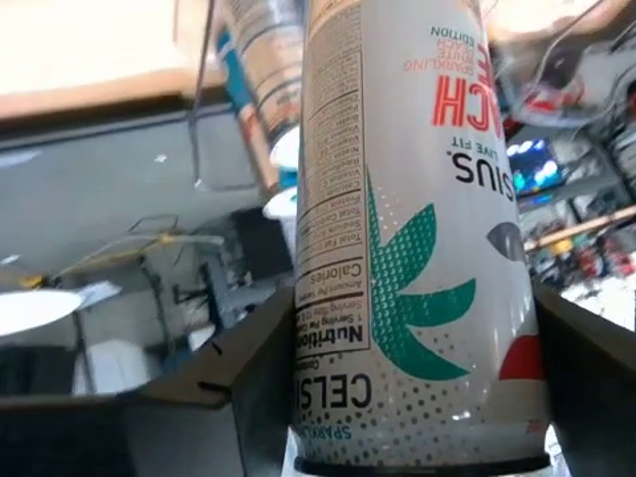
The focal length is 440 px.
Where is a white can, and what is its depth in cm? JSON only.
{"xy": [422, 392], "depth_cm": 7.2}
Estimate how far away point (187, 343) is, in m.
3.548
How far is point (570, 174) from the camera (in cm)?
328.9
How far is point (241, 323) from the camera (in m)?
0.084
